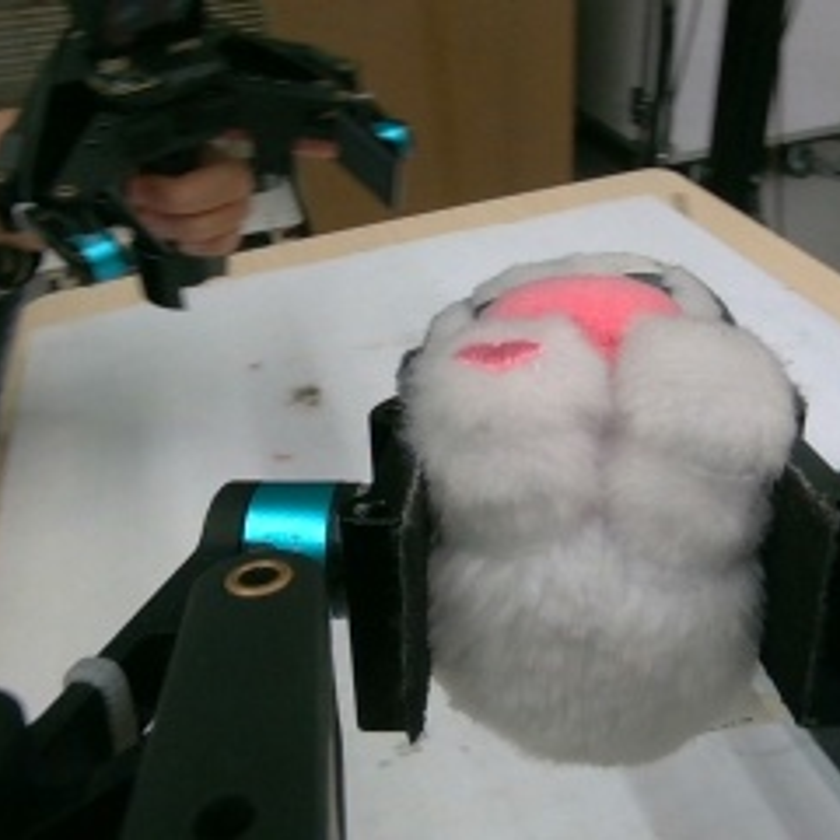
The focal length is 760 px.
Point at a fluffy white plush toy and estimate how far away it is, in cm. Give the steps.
Location: (607, 407)
Endpoints: (435, 509), (768, 509)
Apparent span = 768 - 435 = 333 px
Real span: about 3.8 cm
Distance from the camera = focal length * real span / apparent span = 760 * 3.8 / 333 = 8.7 cm
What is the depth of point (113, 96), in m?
0.274
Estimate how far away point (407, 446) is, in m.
0.090
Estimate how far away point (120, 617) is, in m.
0.338
